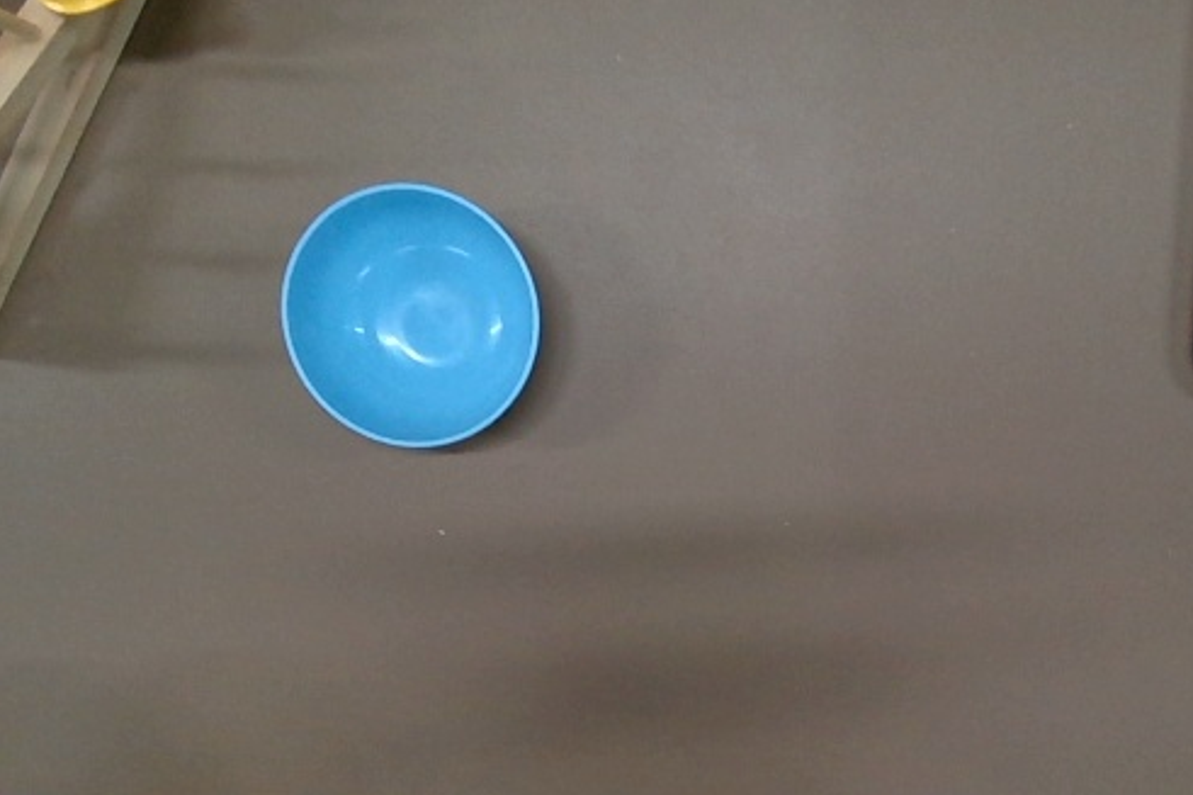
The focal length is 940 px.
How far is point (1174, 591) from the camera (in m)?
0.573
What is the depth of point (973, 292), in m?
0.536
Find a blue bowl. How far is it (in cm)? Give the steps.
Position in the image: (409, 292)
Opposite edges: (410, 183), (410, 446)
Apparent size = 446 - 183 = 263 px
True size ~ 13.5 cm
Distance = focal length * true size / apparent size = 940 * 13.5 / 263 = 48.3 cm
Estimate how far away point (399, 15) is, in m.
0.504
